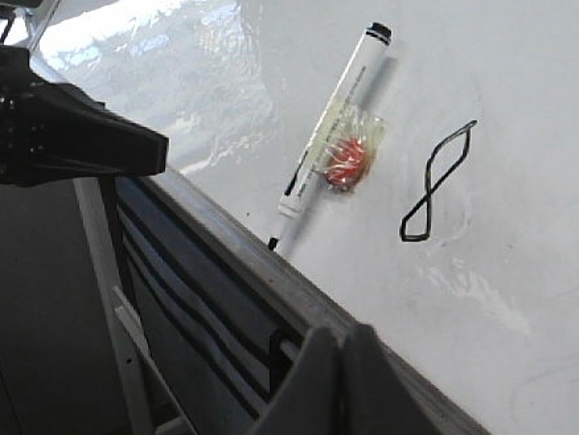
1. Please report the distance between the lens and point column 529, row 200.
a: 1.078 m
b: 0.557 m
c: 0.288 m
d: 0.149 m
c
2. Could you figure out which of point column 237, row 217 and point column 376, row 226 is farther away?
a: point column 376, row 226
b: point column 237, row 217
b
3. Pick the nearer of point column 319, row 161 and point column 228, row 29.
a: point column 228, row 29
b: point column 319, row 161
b
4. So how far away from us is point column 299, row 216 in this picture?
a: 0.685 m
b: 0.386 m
b
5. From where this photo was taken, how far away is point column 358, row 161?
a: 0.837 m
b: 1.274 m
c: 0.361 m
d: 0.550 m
c
